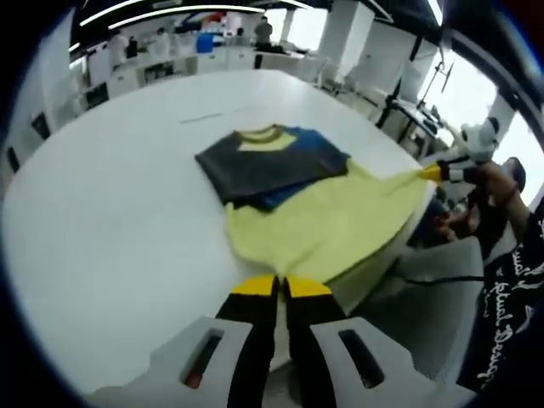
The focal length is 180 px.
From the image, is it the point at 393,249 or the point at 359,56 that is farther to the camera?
the point at 359,56

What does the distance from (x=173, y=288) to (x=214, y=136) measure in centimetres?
35.2

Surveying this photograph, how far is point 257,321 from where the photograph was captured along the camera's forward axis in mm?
65

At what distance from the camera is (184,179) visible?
30.9cm

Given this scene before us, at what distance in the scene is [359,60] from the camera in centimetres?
308.9

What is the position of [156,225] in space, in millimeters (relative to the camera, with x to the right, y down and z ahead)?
(-197, 41, 242)

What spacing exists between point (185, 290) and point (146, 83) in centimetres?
476.6

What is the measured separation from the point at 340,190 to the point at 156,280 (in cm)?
36.0

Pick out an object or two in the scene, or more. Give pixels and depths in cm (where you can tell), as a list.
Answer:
- big round white worktop [110, 221]
- garment [297, 200]: 32.0 cm

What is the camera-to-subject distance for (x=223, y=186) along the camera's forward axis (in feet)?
0.978

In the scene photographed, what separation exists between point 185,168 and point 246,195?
14.9 cm

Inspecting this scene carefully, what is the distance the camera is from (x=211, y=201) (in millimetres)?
293

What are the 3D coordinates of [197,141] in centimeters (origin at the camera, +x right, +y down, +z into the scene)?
(-19.4, -14.1, 38.6)

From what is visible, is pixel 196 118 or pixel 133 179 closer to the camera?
pixel 133 179

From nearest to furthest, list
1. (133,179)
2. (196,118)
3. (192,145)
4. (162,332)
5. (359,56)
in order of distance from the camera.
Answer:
(162,332), (133,179), (192,145), (196,118), (359,56)

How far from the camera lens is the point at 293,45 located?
128.16 inches

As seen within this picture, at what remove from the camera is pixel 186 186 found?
0.301 m

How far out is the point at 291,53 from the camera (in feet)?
7.436
